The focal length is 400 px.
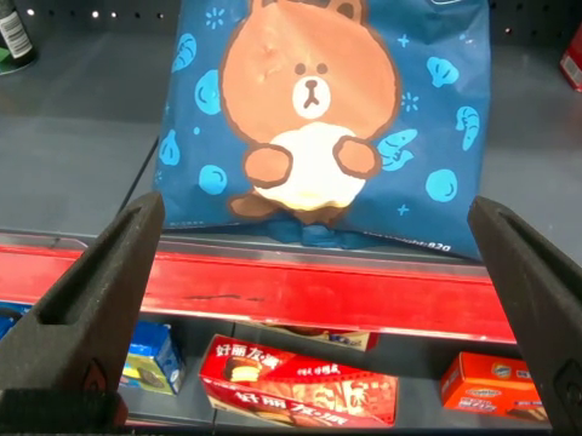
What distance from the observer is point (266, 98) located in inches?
7.41

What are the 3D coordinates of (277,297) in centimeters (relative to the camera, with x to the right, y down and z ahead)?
(-0.9, 4.8, 24.1)

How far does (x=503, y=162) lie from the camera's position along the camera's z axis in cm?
28.8

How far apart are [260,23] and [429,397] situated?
579mm

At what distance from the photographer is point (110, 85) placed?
36.5cm

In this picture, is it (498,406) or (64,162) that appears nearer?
(64,162)

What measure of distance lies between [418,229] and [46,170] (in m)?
0.26

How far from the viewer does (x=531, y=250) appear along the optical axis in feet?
0.31

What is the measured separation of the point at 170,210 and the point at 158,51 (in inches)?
10.48

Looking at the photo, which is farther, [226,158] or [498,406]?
[498,406]

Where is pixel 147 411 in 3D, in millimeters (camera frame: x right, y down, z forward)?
(-209, 281, 573)

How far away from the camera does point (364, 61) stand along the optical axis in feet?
0.63

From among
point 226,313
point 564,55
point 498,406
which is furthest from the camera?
point 498,406

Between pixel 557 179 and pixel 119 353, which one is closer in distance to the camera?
pixel 119 353

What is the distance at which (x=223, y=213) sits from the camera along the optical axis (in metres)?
0.21

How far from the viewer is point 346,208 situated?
0.20 metres

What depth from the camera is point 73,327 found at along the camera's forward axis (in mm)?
73

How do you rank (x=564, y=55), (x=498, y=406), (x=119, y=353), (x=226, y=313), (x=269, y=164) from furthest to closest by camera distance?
1. (x=498, y=406)
2. (x=564, y=55)
3. (x=226, y=313)
4. (x=269, y=164)
5. (x=119, y=353)

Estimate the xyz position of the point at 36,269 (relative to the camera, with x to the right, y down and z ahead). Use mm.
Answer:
(-163, 33, 253)

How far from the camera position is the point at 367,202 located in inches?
7.75

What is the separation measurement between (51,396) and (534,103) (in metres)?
0.39

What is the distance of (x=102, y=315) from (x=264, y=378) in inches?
17.90

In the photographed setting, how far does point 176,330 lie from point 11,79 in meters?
0.42
